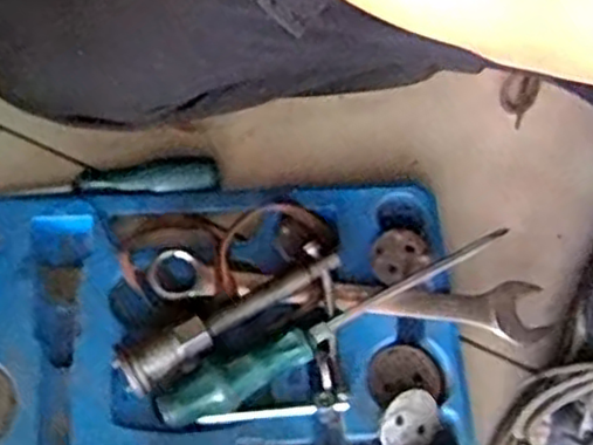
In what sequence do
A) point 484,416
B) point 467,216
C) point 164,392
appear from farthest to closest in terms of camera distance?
point 467,216 → point 484,416 → point 164,392

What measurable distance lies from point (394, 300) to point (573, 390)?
120mm

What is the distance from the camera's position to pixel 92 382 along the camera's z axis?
504 millimetres

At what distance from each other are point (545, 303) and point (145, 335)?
262 millimetres

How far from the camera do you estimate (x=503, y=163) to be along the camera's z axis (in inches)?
23.91

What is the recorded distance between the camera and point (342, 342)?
520 mm

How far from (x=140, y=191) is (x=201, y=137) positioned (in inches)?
2.60

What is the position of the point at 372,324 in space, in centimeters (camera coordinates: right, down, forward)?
(4.9, 6.6, 52.8)

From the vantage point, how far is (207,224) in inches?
21.90

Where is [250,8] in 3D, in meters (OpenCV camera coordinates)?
(-0.026, -0.121, 0.462)

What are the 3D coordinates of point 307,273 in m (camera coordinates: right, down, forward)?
(0.007, 0.032, 0.518)

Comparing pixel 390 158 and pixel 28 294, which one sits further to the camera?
pixel 390 158

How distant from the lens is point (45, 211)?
1.780ft

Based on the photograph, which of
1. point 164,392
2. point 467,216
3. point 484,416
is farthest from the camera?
point 467,216

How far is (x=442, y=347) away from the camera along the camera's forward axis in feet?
1.723

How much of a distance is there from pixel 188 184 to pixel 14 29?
0.146 m

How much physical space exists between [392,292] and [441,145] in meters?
0.144

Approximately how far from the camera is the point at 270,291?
0.512m

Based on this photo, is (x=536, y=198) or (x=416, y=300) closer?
(x=416, y=300)

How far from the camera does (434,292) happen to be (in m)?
0.530

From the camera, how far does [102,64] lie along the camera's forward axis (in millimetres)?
496

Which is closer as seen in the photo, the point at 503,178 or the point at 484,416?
the point at 484,416

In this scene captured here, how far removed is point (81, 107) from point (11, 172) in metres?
0.089
